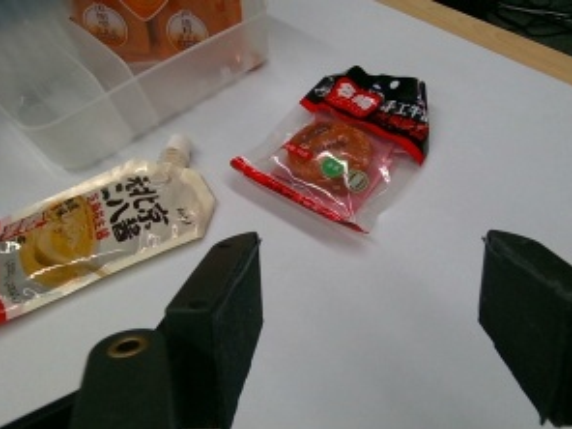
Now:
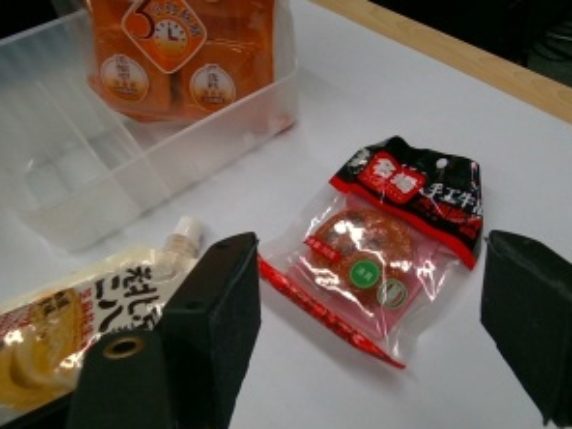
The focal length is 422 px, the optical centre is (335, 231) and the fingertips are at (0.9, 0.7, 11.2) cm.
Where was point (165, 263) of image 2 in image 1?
[160, 172]
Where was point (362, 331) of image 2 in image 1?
[333, 210]
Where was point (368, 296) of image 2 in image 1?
[337, 183]
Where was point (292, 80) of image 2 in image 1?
[259, 21]
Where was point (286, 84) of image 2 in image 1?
[254, 24]
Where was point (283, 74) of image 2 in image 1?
[249, 16]
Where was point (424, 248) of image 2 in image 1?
[381, 150]
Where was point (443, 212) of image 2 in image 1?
[397, 122]
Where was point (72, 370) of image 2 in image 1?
[91, 254]
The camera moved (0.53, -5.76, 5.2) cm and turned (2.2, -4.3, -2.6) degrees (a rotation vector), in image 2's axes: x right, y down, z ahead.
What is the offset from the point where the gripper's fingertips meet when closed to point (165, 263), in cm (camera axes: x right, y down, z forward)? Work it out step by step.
Same point in image 1: (160, 172)
Lens distortion: small
Without the rotation = (160, 172) rotated by (-2.2, 4.3, 2.6) degrees = (199, 183)
Parallax in y = 183 − 263 = -80 px
Pixels from centre = 183 − 231 = -48 px
Depth = (focal length × move down − pixels from centre × move ahead) ÷ parallax = (422 × (-5.76) − (-48) × 5.2) ÷ (-80) = (-2430.72 − (-249.6)) ÷ (-80) = -2181.12 ÷ (-80) = 27.3 cm
Right of the camera = (x − centre x) × depth ÷ focal length = (165 − 335) × 27.3 ÷ 422 = -11.0 cm
Down from the camera = (y − centre y) × depth ÷ focal length = (263 − 231) × 27.3 ÷ 422 = 2.1 cm
From the fingertips = (right, down, depth) − fingertips = (-11.0, 2.1, 27.3) − (0.9, 0.7, 11.2) = (-11.9, 1.4, 16.1) cm
Would the fingertips close on that exact spot? no
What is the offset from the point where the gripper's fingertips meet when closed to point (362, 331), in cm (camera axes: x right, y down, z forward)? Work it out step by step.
Same point in image 1: (333, 210)
Lens distortion: small
Without the rotation = (333, 210) rotated by (-2.2, 4.3, 2.6) degrees = (365, 227)
Parallax in y = 227 − 331 = -104 px
Pixels from centre = 227 − 231 = -4 px
Depth = (focal length × move down − pixels from centre × move ahead) ÷ parallax = (422 × (-5.76) − (-4) × 5.2) ÷ (-104) = (-2430.72 − (-20.8)) ÷ (-104) = -2409.92 ÷ (-104) = 23.2 cm
Right of the camera = (x − centre x) × depth ÷ focal length = (362 − 335) × 23.2 ÷ 422 = 1.5 cm
Down from the camera = (y − centre y) × depth ÷ focal length = (331 − 231) × 23.2 ÷ 422 = 5.5 cm
From the fingertips = (right, down, depth) − fingertips = (1.5, 5.5, 23.2) − (0.9, 0.7, 11.2) = (0.6, 4.8, 12.0) cm
Would the fingertips close on that exact spot? no
